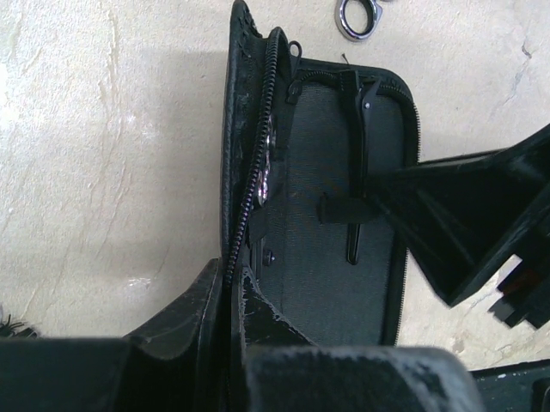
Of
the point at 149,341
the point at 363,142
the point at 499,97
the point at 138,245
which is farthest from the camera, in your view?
the point at 499,97

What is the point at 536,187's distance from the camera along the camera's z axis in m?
0.14

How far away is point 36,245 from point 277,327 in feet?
0.48

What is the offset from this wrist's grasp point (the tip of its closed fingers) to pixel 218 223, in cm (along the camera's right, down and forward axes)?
(-1.4, -1.6, 5.9)

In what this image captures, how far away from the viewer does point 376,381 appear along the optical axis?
0.105 ft

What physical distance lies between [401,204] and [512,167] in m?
0.06

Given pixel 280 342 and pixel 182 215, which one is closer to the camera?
pixel 280 342

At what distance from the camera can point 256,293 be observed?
0.345 ft

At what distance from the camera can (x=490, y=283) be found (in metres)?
0.31

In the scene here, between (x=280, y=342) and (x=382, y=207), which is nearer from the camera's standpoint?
(x=280, y=342)

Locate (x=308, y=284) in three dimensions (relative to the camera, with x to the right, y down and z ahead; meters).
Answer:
(0.020, 0.048, 0.225)

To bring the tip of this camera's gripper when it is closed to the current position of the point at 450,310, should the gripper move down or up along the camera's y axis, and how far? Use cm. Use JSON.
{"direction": "down", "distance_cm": 5.5}

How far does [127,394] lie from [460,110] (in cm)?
28.5

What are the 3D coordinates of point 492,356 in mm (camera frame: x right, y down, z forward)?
(185, 128, 323)

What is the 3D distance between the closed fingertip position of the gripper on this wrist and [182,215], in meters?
0.06

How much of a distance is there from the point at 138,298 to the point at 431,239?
0.498 feet

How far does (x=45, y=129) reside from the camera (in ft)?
0.54

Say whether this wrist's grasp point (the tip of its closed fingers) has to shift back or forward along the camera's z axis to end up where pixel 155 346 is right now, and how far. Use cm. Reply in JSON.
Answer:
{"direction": "back", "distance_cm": 8.1}

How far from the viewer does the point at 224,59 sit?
0.637ft

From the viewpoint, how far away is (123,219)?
7.27 inches

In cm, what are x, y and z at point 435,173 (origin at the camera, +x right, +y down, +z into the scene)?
(7.4, -1.5, 17.7)

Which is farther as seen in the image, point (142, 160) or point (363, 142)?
point (363, 142)

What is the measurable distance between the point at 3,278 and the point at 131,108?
10.2cm

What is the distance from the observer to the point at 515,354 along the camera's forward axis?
0.34 meters

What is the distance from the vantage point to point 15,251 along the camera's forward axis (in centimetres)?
16.6

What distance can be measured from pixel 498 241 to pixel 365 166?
0.09 metres

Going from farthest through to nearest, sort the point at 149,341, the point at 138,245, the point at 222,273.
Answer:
the point at 138,245
the point at 222,273
the point at 149,341
